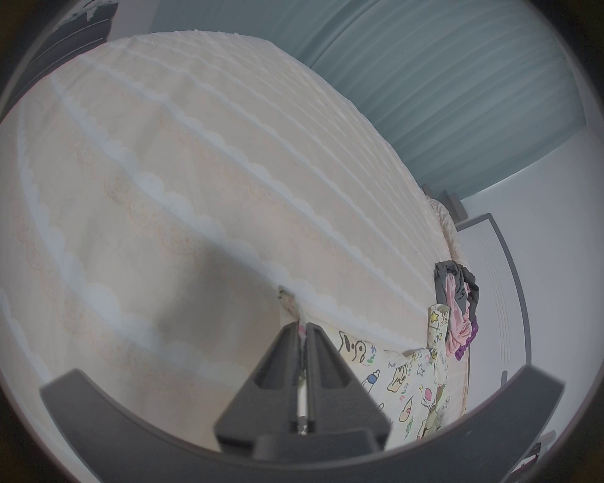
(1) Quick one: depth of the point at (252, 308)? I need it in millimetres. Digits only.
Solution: 105
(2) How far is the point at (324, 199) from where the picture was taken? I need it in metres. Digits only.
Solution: 0.199
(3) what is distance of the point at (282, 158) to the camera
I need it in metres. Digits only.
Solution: 0.181
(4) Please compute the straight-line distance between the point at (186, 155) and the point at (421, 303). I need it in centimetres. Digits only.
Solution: 44.4
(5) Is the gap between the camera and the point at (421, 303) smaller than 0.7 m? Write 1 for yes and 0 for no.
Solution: 1
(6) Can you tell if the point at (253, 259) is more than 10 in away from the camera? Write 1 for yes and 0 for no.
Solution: 0
